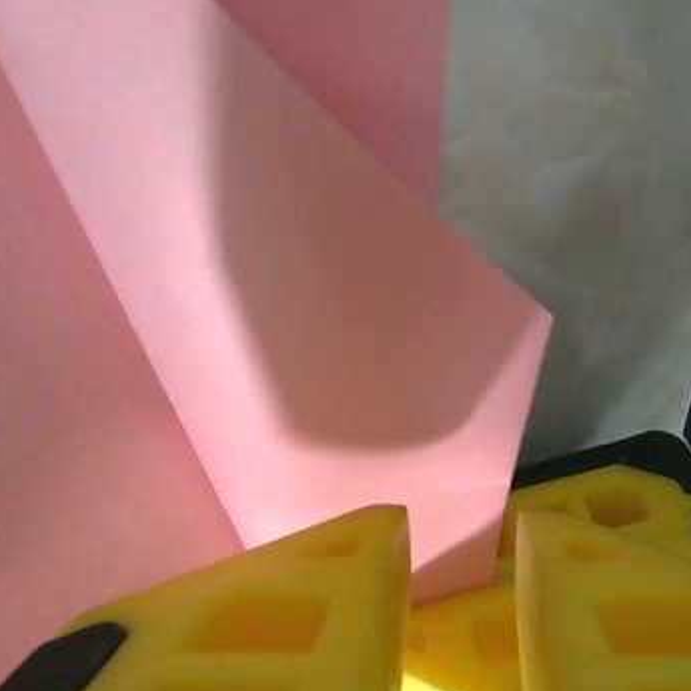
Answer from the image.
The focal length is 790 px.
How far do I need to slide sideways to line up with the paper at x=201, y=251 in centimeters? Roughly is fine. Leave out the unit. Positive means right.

-3

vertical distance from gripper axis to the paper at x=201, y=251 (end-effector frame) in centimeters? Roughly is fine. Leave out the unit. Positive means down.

-3

